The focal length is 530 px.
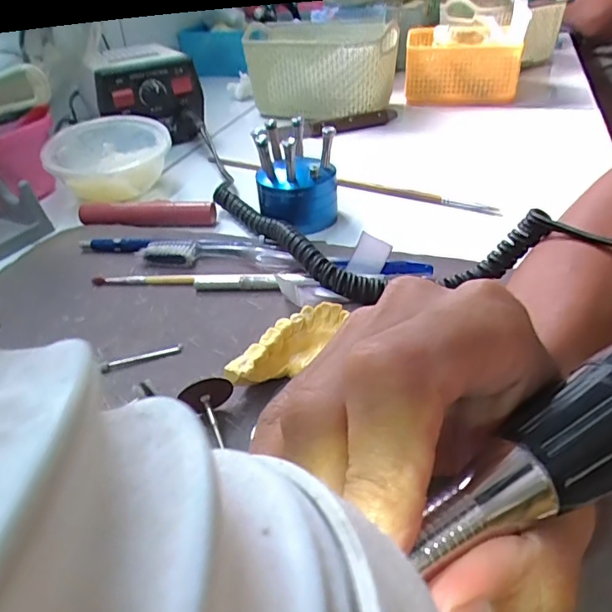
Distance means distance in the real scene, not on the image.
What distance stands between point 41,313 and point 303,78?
383mm

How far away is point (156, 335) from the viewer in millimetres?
297

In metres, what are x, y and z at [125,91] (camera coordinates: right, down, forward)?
(-0.174, -0.206, 0.515)

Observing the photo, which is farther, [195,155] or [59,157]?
[195,155]

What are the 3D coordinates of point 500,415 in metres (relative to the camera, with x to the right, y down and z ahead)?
(0.048, 0.027, 0.133)

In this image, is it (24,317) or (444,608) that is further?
(24,317)

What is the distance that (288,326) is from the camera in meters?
0.257

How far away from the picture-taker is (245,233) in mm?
396

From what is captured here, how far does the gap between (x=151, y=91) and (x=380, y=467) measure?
51.5 centimetres

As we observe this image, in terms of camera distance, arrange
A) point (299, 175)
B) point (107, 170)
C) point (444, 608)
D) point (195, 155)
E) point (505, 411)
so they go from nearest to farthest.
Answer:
point (444, 608) < point (505, 411) < point (299, 175) < point (107, 170) < point (195, 155)

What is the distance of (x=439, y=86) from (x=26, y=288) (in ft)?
1.590

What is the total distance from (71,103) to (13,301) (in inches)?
13.28

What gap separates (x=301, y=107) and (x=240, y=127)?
0.168m

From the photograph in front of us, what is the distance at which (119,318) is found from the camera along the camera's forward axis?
0.317m

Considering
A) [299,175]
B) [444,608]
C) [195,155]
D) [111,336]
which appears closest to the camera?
[444,608]

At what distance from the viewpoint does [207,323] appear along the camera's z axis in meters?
0.302

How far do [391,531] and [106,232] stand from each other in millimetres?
360

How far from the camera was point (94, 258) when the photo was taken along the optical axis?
14.61 inches

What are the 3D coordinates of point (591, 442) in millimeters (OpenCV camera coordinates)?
(63, 30, 118)

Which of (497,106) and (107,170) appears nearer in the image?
(107,170)

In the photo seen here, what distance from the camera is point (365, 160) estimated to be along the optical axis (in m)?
0.618

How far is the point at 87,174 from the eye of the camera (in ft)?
1.366

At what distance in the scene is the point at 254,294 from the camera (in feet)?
1.057
